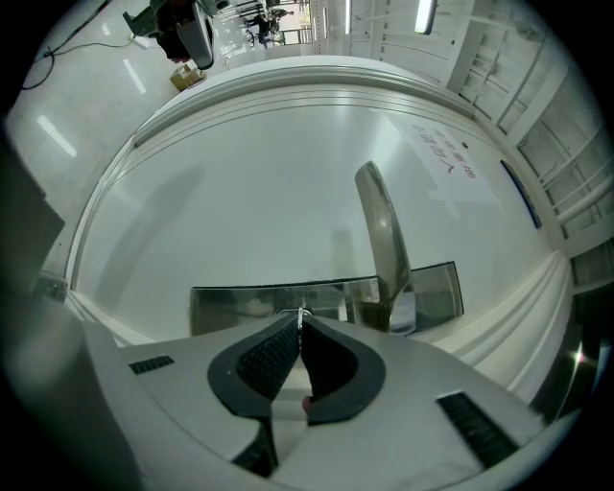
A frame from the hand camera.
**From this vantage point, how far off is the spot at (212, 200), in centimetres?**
19.4 centimetres

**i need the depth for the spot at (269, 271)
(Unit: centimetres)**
15.2 centimetres

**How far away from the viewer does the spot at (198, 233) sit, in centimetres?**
17.5 centimetres

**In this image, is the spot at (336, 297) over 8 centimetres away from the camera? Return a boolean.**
true

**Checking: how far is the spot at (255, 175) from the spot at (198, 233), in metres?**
0.122 metres

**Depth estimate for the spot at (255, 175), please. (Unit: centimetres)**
20.6 centimetres

